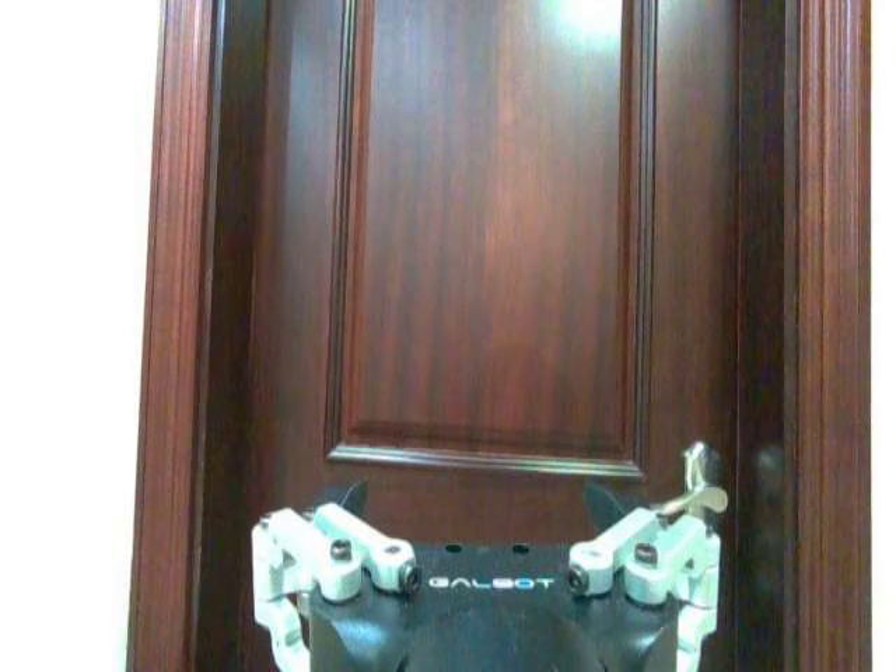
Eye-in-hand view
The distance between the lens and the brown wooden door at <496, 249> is 62.1 cm.
